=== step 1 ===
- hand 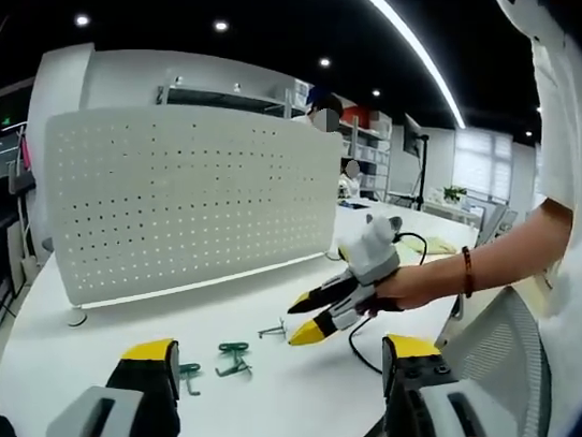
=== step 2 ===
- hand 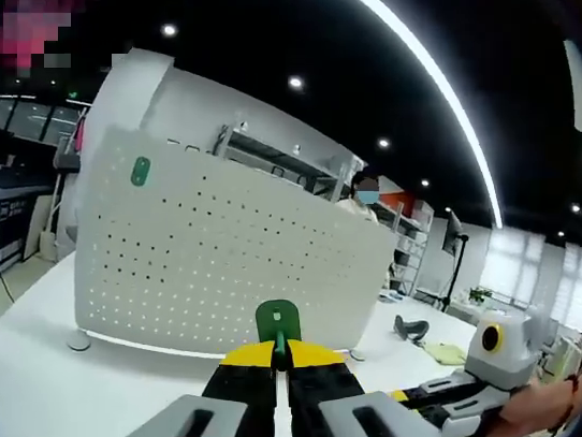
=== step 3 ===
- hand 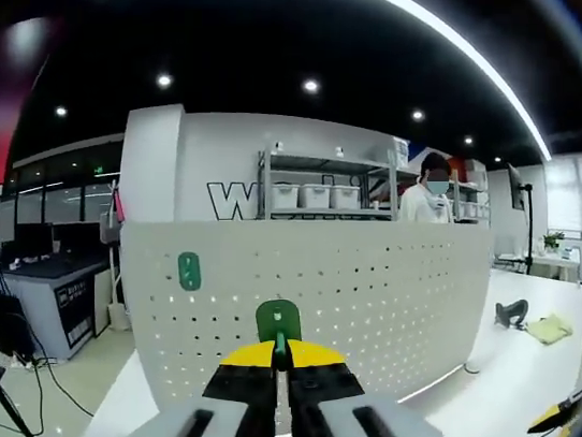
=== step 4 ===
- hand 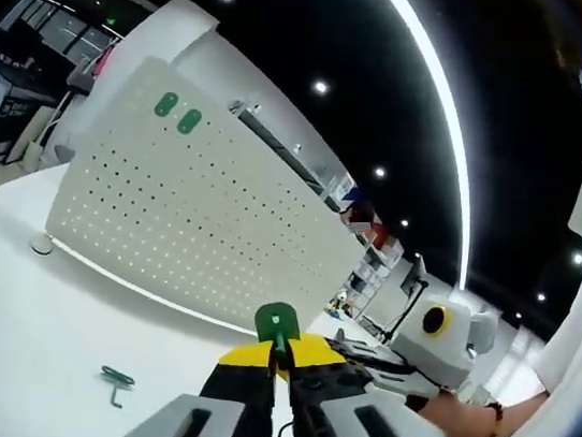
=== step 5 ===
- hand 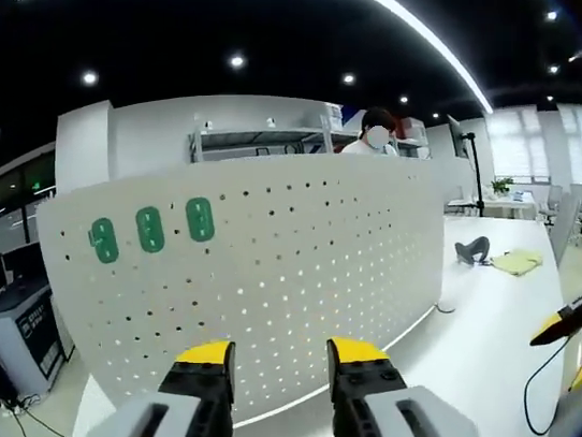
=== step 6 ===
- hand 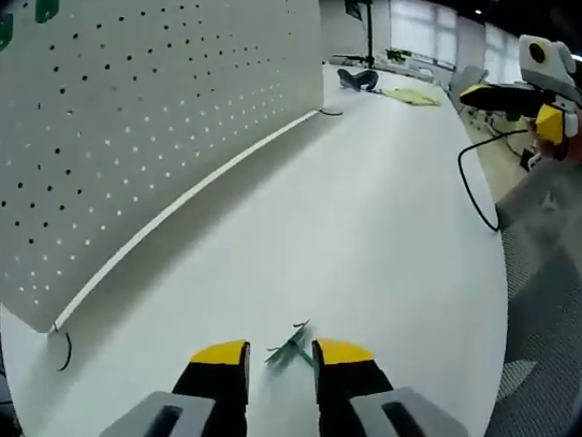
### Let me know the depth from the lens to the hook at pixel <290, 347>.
14.9cm

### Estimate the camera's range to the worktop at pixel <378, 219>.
24.5cm

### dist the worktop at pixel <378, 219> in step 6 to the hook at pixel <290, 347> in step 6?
16.7cm

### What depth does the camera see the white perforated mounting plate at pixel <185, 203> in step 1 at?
39.8cm

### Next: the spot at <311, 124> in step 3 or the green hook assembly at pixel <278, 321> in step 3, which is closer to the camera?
The green hook assembly at pixel <278, 321> in step 3

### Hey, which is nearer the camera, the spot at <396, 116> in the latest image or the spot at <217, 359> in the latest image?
The spot at <217, 359> in the latest image

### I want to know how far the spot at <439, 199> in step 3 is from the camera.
135.7cm

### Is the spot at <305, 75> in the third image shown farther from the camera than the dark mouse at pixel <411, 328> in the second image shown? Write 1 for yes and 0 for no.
1

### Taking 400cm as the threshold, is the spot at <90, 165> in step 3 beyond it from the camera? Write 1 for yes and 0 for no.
0

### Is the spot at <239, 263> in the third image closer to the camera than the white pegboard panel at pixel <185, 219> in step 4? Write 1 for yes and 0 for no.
1

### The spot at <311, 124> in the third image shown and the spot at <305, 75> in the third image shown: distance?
75.7cm

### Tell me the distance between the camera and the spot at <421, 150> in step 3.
353.1cm

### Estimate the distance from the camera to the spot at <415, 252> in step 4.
535.8cm

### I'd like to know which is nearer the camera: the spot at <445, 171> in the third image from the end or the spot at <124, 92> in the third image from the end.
The spot at <124, 92> in the third image from the end

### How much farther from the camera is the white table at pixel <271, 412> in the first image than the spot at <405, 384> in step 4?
8.7cm

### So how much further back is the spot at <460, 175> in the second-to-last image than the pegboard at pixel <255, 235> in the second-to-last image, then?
383.8cm

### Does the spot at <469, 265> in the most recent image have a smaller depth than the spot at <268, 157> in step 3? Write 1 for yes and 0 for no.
1

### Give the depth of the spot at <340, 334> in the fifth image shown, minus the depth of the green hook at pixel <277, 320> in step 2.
19.1cm

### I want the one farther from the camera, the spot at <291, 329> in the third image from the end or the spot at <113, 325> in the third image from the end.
The spot at <113, 325> in the third image from the end

